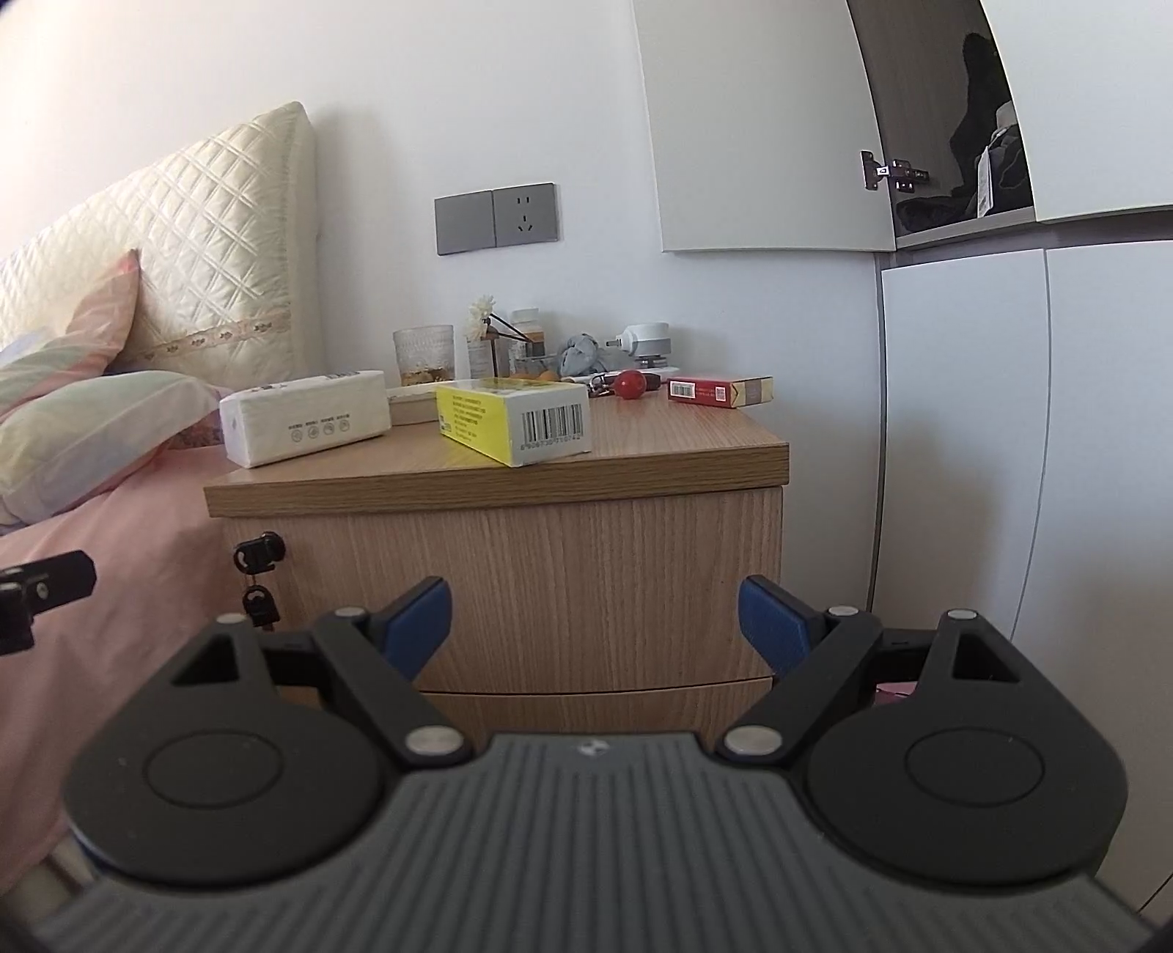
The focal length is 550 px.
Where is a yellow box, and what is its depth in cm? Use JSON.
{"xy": [512, 421], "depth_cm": 28.9}
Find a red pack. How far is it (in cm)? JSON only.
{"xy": [719, 390], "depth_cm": 43.2}
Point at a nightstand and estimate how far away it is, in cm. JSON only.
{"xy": [512, 556], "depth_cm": 32.6}
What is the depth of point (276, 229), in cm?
59.6
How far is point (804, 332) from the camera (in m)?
0.73
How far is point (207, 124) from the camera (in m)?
0.64
